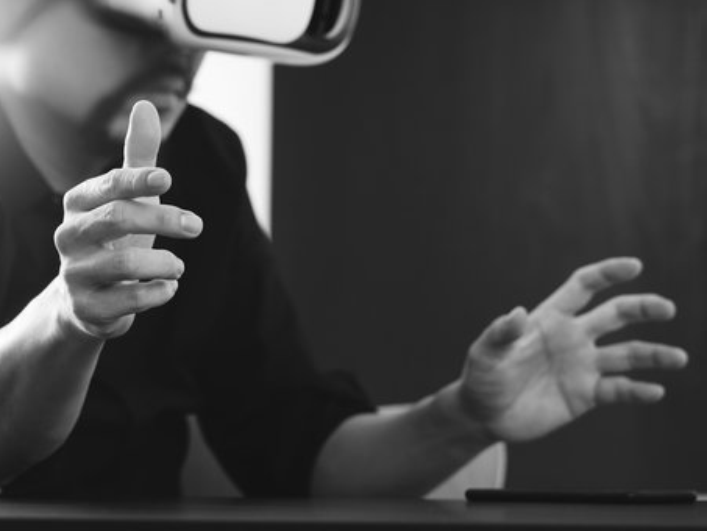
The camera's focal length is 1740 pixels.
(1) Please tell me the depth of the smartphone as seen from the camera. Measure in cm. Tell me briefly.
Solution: Maybe 108.5 centimeters.
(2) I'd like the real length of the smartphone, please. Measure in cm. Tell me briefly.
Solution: Estimated 14.5 centimeters.
